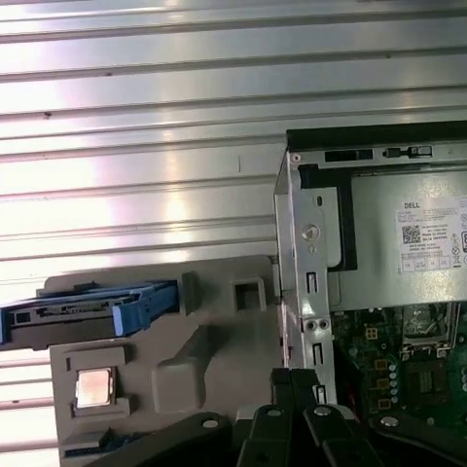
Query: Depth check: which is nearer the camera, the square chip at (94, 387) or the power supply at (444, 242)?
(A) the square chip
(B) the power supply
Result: B
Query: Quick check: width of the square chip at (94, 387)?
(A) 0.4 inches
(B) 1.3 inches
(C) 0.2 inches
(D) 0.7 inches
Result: B
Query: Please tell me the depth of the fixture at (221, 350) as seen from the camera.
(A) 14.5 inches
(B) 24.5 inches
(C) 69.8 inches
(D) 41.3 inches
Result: A
